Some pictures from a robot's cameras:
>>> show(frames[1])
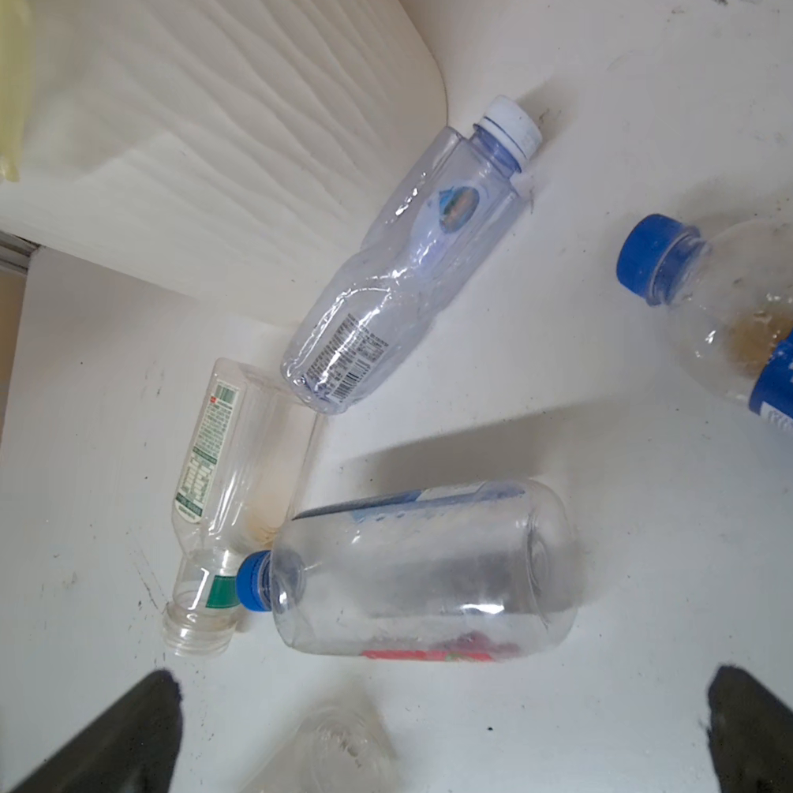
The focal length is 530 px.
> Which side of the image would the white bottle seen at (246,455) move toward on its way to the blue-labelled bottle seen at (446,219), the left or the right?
right
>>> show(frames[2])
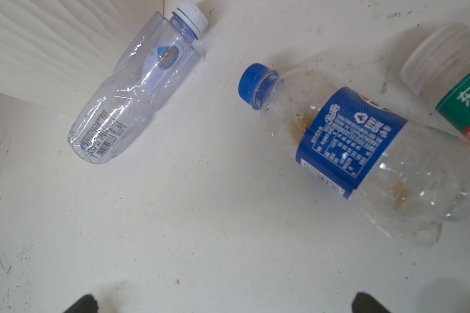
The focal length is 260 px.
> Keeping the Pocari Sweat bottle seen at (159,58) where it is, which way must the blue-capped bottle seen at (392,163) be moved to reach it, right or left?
left
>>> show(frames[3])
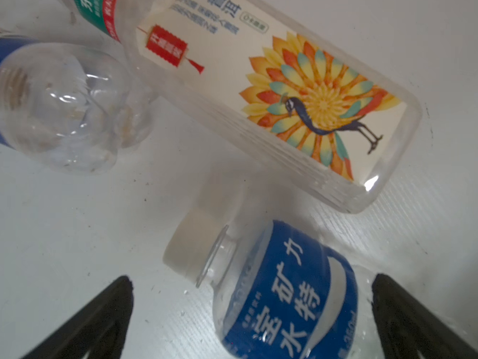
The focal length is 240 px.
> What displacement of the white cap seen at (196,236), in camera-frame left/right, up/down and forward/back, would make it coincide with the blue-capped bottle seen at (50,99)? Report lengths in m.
left 0.058, up 0.077, back 0.052
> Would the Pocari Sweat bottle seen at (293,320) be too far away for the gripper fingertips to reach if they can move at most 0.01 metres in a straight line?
yes
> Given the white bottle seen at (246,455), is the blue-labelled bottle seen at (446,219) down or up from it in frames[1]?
up
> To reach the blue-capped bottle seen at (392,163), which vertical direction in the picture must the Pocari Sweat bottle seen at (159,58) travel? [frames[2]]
down
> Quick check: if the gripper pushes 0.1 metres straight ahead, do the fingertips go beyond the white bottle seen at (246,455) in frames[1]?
no
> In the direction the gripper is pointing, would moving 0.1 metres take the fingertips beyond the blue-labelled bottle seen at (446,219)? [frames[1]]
no
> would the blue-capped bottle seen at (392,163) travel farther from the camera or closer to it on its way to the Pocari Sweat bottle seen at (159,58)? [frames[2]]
farther
